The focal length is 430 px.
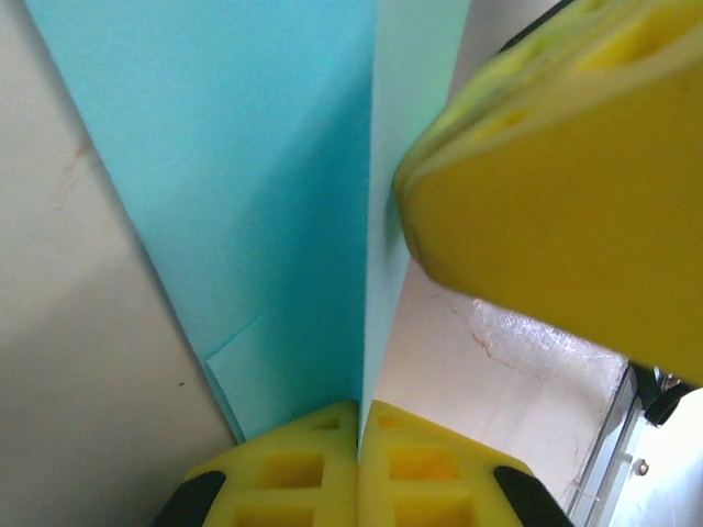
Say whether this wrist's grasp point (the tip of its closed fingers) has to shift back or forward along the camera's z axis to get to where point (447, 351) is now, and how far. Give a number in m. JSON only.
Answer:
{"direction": "forward", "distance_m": 0.025}

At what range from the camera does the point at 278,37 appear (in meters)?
0.067

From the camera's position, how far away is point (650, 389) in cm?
24.7

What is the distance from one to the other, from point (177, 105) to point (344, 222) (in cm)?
3.4

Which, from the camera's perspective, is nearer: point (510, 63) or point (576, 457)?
point (510, 63)

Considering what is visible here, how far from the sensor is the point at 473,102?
64 millimetres

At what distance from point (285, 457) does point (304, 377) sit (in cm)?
1.6

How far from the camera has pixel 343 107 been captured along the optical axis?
76 mm

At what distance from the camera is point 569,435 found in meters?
0.185

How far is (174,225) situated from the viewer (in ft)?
0.210

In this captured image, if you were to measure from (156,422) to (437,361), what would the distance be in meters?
0.072

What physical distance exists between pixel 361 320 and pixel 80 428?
5.1 centimetres

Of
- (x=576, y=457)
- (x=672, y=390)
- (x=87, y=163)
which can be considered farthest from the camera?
(x=672, y=390)

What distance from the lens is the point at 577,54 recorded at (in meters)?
0.048

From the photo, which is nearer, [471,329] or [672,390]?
[471,329]

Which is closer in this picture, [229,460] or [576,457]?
[229,460]

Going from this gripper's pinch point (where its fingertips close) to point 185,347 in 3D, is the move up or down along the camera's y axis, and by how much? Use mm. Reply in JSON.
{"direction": "up", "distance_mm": 21}

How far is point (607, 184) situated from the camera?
0.124ft

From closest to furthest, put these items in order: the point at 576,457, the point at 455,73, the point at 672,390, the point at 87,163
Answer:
the point at 87,163 < the point at 455,73 < the point at 576,457 < the point at 672,390

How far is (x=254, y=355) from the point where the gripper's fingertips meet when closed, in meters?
0.032

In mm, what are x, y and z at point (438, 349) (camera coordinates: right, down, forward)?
(23, 23, 115)

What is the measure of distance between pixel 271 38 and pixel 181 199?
0.028 metres

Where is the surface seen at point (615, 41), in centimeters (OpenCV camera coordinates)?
(2.8, -2.3, 4.5)

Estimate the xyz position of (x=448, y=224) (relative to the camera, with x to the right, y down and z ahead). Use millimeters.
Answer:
(11, -4, 50)

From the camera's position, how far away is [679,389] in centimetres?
25.2

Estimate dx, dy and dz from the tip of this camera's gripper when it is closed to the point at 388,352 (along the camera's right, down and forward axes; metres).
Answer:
(0.007, -0.014, 0.008)
